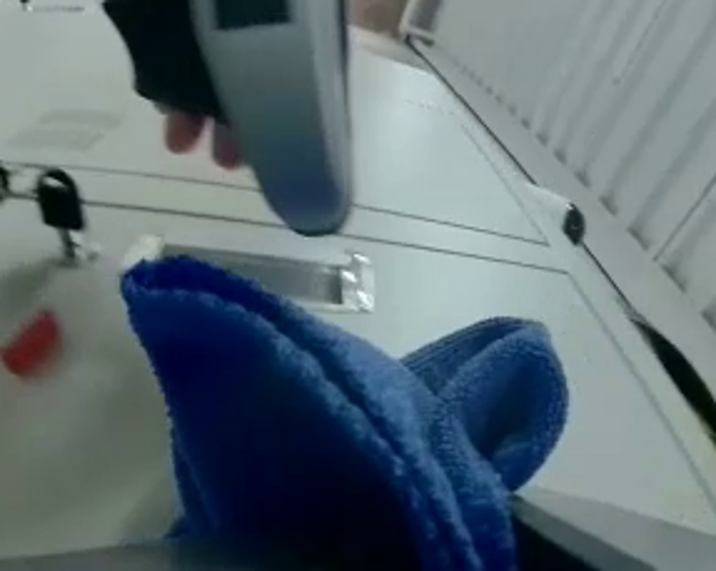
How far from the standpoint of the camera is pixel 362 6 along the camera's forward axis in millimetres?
4402

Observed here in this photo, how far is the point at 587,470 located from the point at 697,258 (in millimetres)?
1351

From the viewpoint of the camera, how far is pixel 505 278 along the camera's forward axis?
212 millimetres

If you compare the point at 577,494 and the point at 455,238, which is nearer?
the point at 577,494

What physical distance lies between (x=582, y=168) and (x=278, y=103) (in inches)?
76.07

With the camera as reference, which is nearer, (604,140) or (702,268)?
(702,268)

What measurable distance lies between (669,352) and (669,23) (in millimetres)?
1796

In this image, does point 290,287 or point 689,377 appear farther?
point 689,377

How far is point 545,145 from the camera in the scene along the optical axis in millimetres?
1911

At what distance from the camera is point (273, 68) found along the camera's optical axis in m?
0.087

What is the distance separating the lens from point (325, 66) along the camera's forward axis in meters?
0.089

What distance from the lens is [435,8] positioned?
422.3cm

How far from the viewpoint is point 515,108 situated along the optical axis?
2.265m

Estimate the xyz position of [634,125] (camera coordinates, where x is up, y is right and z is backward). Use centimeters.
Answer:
(72.3, 115.6, -127.1)

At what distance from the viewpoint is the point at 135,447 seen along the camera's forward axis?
109 mm

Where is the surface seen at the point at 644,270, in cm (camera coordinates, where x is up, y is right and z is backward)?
(6.1, 101.8, -109.5)

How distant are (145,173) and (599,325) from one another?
28.1 cm
